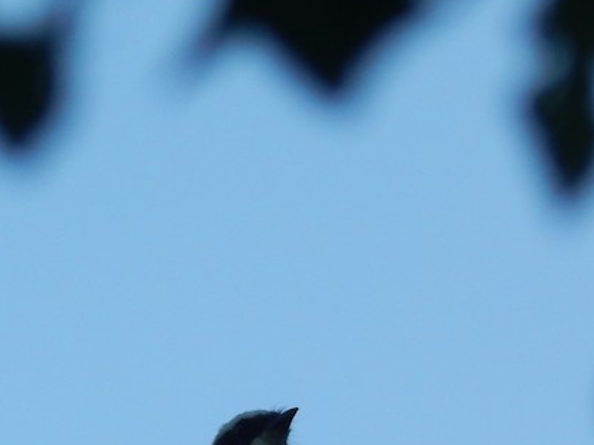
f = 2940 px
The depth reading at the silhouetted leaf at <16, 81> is seventy-six centimetres.
